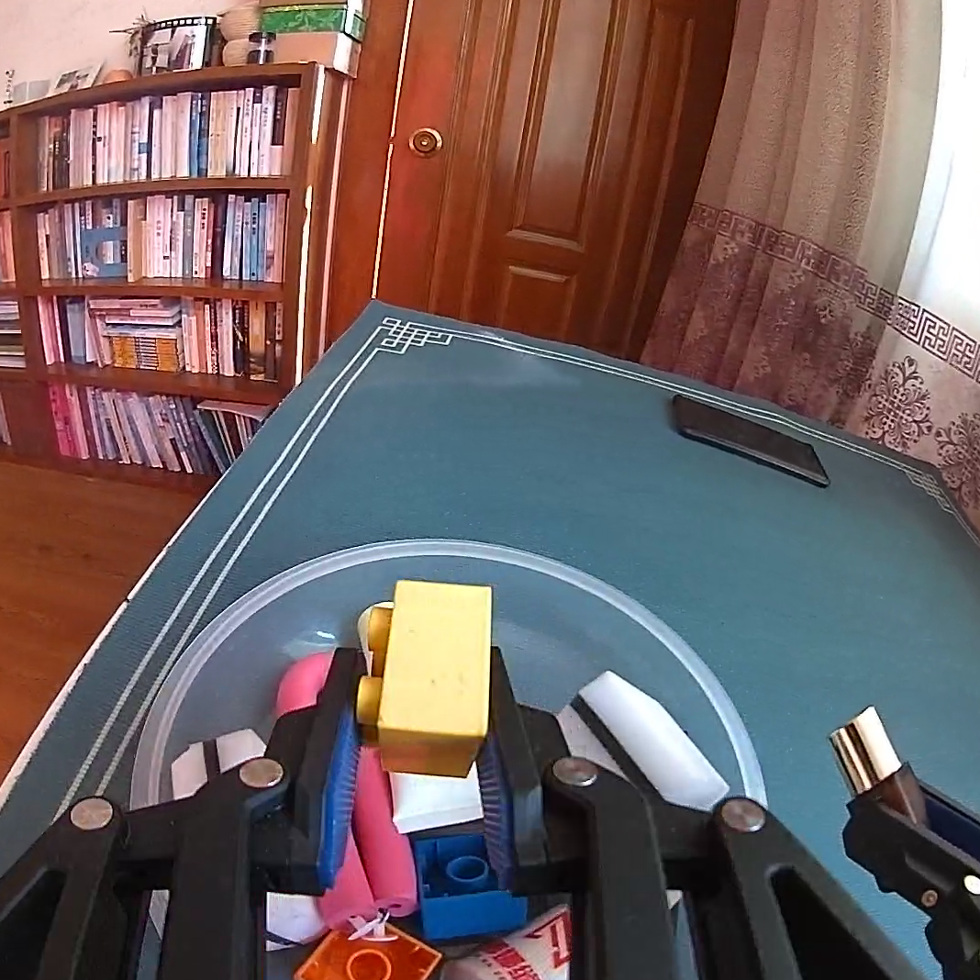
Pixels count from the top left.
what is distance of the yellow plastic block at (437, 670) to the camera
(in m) 0.098 m.
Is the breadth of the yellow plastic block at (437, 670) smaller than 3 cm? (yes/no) Yes.
